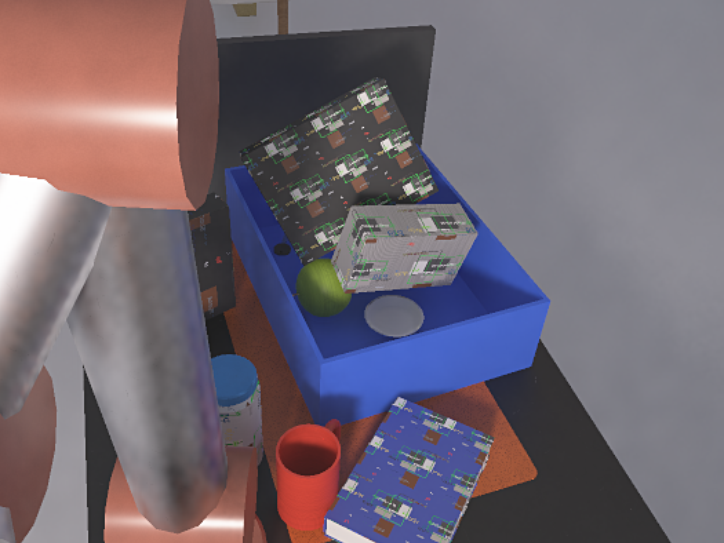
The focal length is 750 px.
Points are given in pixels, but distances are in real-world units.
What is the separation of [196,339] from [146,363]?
3.7 cm

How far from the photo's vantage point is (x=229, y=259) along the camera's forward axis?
992 millimetres

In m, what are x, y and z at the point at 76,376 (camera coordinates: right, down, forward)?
(-0.679, 0.251, 1.819)

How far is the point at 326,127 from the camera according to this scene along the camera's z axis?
96.8 centimetres

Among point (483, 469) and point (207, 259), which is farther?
point (207, 259)

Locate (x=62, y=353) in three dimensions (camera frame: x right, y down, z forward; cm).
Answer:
(-73.2, 20.0, 187.1)

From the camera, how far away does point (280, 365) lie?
3.204 feet

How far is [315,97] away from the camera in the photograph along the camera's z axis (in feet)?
4.178

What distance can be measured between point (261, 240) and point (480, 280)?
31.6 cm

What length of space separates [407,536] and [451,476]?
3.50 inches

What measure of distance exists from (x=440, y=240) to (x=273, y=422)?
30.6cm

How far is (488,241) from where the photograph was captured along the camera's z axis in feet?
3.342

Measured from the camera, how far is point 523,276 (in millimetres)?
955

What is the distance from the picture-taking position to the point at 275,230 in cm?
118.0

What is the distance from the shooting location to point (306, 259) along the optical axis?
1.016m

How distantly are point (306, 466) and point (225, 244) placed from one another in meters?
0.306

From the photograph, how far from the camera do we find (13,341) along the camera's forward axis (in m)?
0.366

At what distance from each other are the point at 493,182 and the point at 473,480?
1.829m

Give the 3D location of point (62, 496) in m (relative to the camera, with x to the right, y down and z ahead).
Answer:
(-0.616, 0.464, 1.581)
